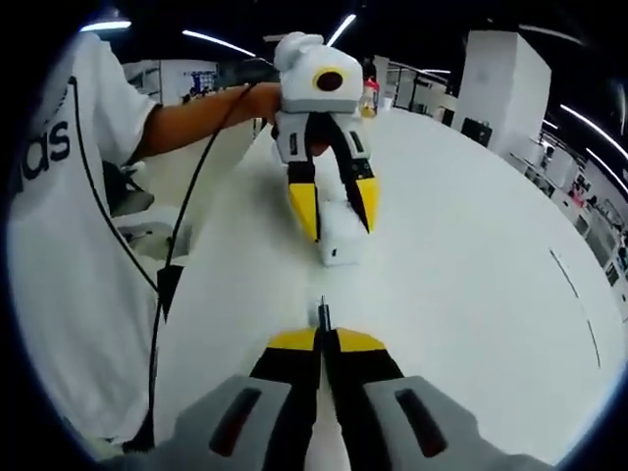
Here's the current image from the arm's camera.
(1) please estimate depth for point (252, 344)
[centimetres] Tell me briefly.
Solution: Around 12.0 centimetres.
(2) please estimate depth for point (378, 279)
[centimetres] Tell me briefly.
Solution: Around 16.9 centimetres.
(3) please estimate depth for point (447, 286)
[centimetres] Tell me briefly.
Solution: Around 16.6 centimetres.
